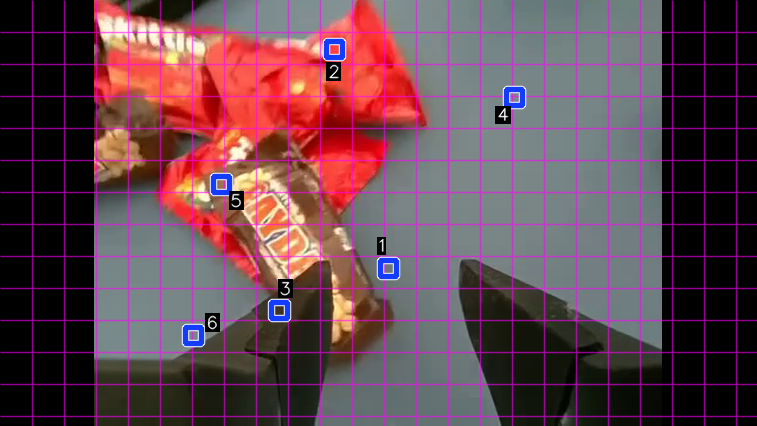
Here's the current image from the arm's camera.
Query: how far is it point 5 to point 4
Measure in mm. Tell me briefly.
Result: ~154 mm
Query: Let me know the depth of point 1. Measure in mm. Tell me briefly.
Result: Depth: 157 mm.
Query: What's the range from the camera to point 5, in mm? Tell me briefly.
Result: 155 mm.
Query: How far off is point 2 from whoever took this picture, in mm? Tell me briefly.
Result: Point 2 sits about 185 mm away.
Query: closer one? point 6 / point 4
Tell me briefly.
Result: Point 6 is closer.
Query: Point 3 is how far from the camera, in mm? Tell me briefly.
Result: It's 73 mm away.
